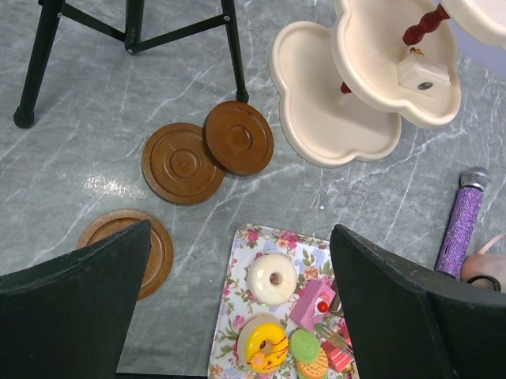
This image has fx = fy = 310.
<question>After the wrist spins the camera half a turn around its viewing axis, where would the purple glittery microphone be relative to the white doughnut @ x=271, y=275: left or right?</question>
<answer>left</answer>
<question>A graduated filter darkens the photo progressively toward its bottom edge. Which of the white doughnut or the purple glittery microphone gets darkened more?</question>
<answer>the white doughnut</answer>
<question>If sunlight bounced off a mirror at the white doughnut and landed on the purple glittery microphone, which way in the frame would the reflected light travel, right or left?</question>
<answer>right</answer>
